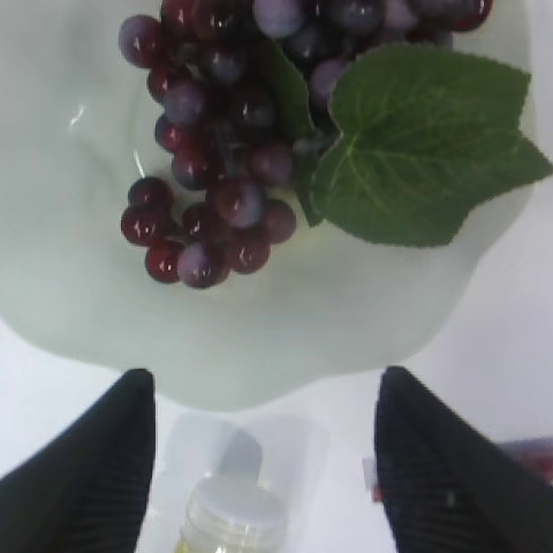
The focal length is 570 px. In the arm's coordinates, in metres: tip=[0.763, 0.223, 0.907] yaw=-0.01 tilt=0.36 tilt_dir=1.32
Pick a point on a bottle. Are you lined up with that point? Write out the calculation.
Bottle: pixel (234, 517)
Going straight down, the gripper lands at: (236, 320)
Offset right in the picture ≈ -0.002 m
Offset up in the picture ≈ -0.069 m
Picture right, in the arm's axes = (cos(yaw), sin(yaw)) = (cos(-0.01), sin(-0.01)) = (1.000, -0.010)
Picture up, in the arm's axes = (-sin(yaw), cos(yaw)) = (0.010, 1.000)
Move = offset right · picture right + offset up · picture up = -0.002 · (1.000, -0.010) + (-0.069) · (0.010, 1.000) = (-0.003, -0.069) m
Target = tip + move = (0.763, 0.223) + (-0.003, -0.069) = (0.760, 0.154) m
Length of the move = √((-0.003)² + (-0.069)²) = 0.069 m
Lined up (within 0.02 m)? 0.069 ≥ 0.02, so no
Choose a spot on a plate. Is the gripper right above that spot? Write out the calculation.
Plate: pixel (33, 118)
Going straight down, the gripper lands at: (236, 320)
Offset right in the picture ≈ -0.083 m
Offset up in the picture ≈ 0.085 m
Picture right, in the arm's axes = (cos(yaw), sin(yaw)) = (cos(-0.01), sin(-0.01)) = (1.000, -0.010)
Picture up, in the arm's axes = (-sin(yaw), cos(yaw)) = (0.010, 1.000)
Move = offset right · picture right + offset up · picture up = -0.083 · (1.000, -0.010) + 0.085 · (0.010, 1.000) = (-0.082, 0.086) m
Target = tip + move = (0.763, 0.223) + (-0.082, 0.086) = (0.681, 0.309) m
Length of the move = √((-0.082)² + 0.086²) = 0.119 m
Lined up (within 0.02 m)? 0.119 ≥ 0.02, so no
